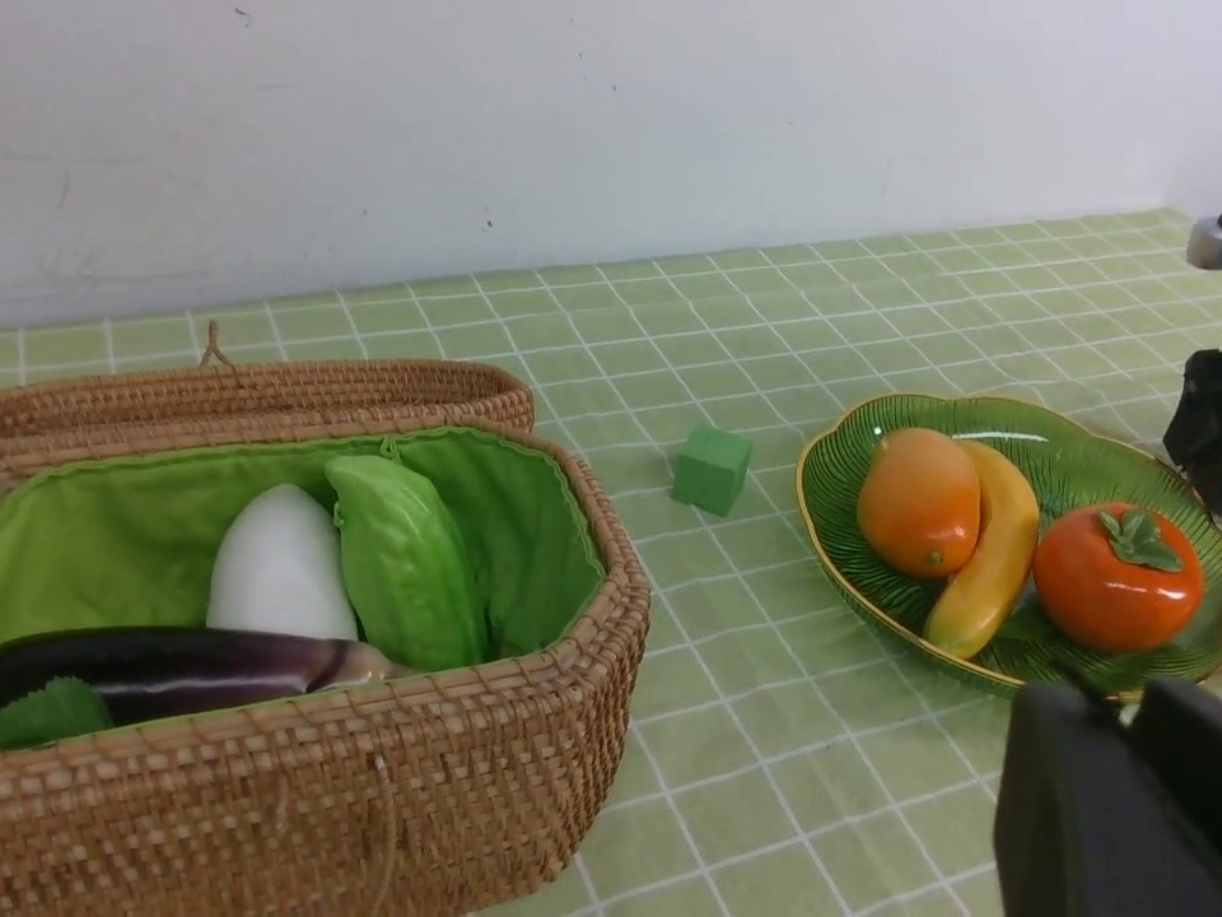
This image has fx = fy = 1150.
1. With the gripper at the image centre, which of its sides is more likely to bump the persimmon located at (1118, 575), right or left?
Right
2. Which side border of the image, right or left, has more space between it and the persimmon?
Left
